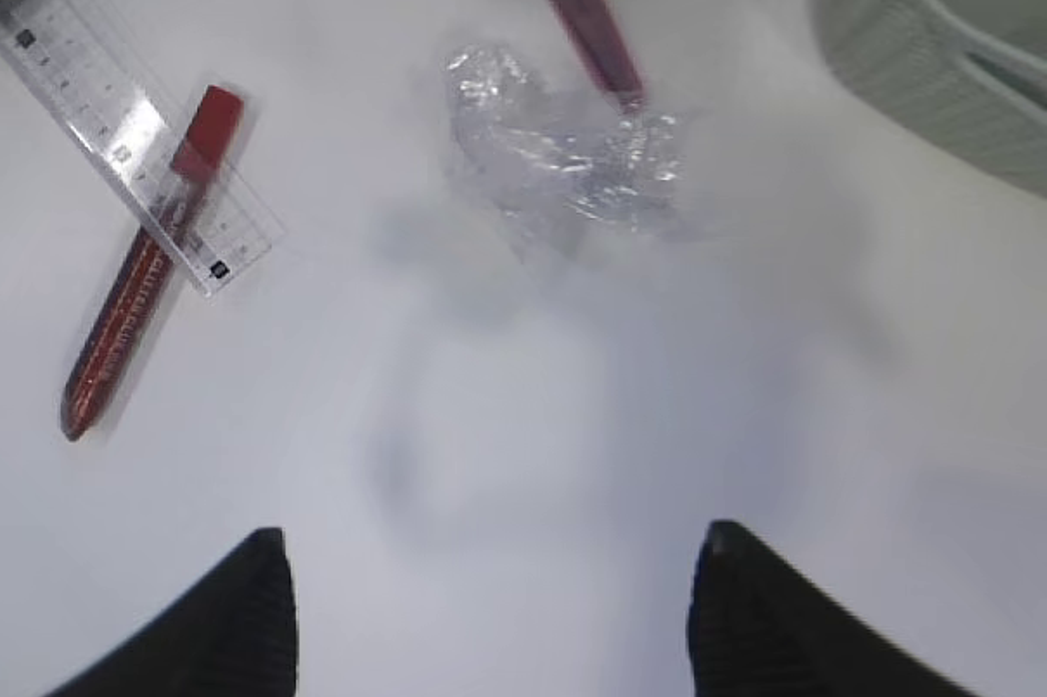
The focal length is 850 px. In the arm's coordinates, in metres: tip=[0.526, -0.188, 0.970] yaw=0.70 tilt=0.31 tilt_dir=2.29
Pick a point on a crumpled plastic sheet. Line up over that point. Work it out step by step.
Crumpled plastic sheet: pixel (561, 147)
Going straight down, the gripper lands at: (480, 380)
Offset right in the picture ~ 0.028 m
Offset up in the picture ~ 0.083 m
Picture right, in the arm's axes = (cos(yaw), sin(yaw)) = (cos(0.70), sin(0.70)) = (0.765, 0.644)
Picture up, in the arm's axes = (-sin(yaw), cos(yaw)) = (-0.644, 0.765)
Move = offset right * picture right + offset up * picture up = 0.028 * (0.765, 0.644) + 0.083 * (-0.644, 0.765) = (-0.032, 0.082) m
Goal = tip + move = (0.526, -0.188) + (-0.032, 0.082) = (0.494, -0.106) m
Length of the move = sqrt((-0.032)**2 + 0.082**2) = 0.088 m
Lined up before the move (within 0.02 m)? 0.088 >= 0.02, so no
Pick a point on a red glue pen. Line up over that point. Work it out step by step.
Red glue pen: pixel (144, 281)
Going straight down, the gripper lands at: (480, 380)
Offset right in the picture ~ -0.115 m
Offset up in the picture ~ 0.036 m
Picture right, in the arm's axes = (cos(yaw), sin(yaw)) = (cos(0.70), sin(0.70)) = (0.765, 0.644)
Picture up, in the arm's axes = (-sin(yaw), cos(yaw)) = (-0.644, 0.765)
Move = offset right * picture right + offset up * picture up = -0.115 * (0.765, 0.644) + 0.036 * (-0.644, 0.765) = (-0.111, -0.047) m
Goal = tip + move = (0.526, -0.188) + (-0.111, -0.047) = (0.415, -0.235) m
Length of the move = sqrt((-0.111)**2 + (-0.047)**2) = 0.121 m
Lined up before the move (within 0.02 m)? 0.121 >= 0.02, so no
